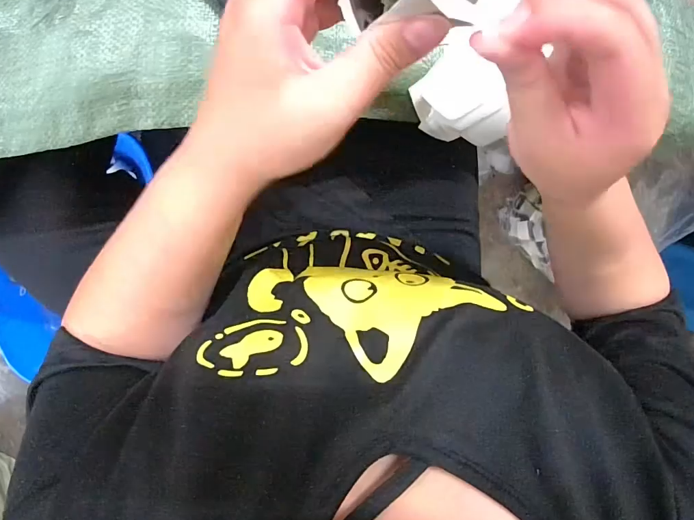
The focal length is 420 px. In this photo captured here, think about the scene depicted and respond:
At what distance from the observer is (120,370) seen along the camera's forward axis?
0.729 ft

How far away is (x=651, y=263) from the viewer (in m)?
0.266

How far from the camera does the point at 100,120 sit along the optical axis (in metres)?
0.255

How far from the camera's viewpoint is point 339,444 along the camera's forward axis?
18.0 centimetres

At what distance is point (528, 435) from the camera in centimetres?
17.7

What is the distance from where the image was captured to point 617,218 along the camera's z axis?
22.2 cm

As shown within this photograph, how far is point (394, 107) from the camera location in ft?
0.989

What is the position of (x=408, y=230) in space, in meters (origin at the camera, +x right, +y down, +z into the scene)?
(0.063, -0.030, 0.431)

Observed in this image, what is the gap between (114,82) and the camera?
9.57 inches

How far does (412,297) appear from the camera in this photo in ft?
0.823

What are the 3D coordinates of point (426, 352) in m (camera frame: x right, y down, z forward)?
(0.043, 0.049, 0.219)

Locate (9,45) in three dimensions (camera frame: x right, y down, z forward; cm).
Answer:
(-25.3, -17.0, 21.3)
